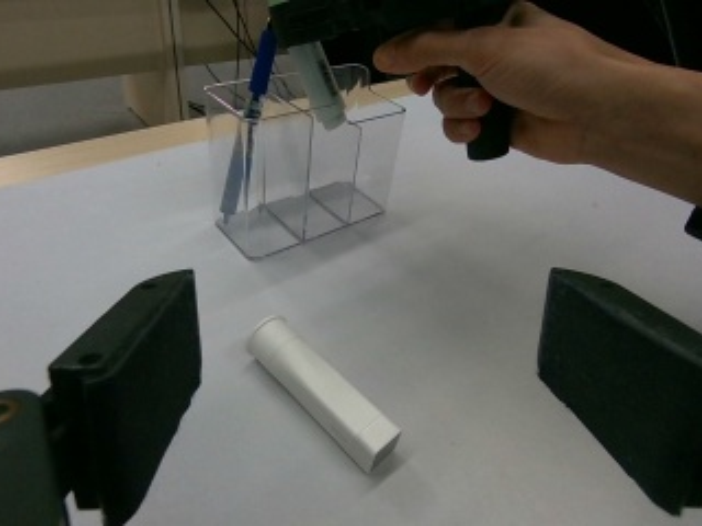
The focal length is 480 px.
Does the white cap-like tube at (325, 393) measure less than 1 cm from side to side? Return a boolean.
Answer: False
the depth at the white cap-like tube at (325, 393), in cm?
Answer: 22
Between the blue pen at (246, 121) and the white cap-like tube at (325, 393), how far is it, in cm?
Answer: 15
